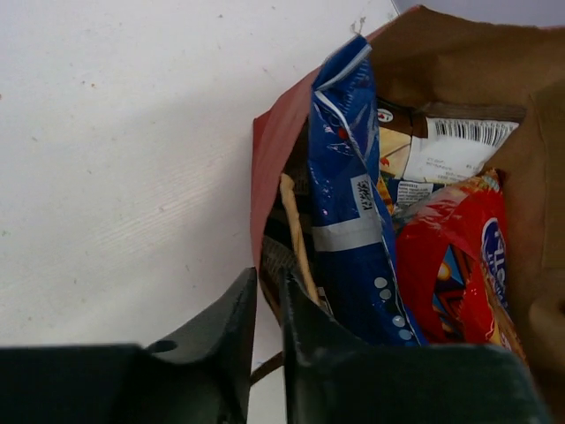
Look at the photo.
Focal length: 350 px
At which pixel can you see a tall blue-and-white foil pack, and how far away, in m? Don't guess: give 'not visible' if it isn't shown.
[349, 194], 0.15 m
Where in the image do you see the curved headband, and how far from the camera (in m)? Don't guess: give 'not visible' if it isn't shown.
not visible
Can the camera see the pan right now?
nope
Give me the depth of pixel [368, 107]. A rough figure will do.
0.15 m
